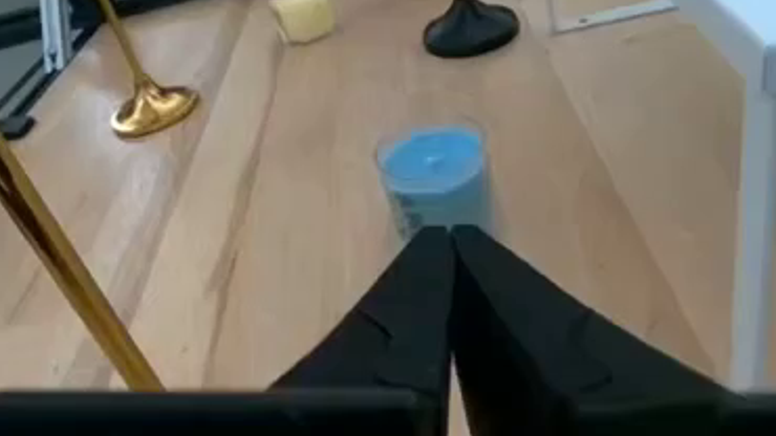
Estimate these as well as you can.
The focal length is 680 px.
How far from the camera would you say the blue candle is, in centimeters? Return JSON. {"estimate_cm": 30.0}
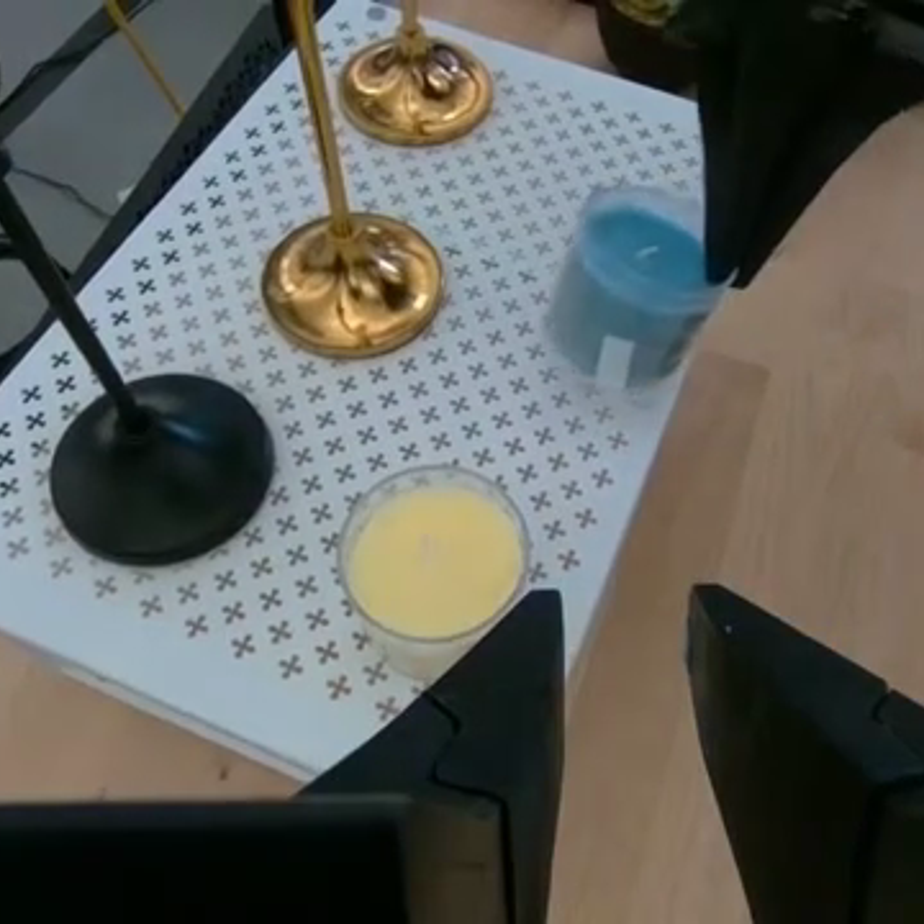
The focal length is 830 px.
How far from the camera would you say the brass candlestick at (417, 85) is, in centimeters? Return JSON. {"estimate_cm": 34.9}
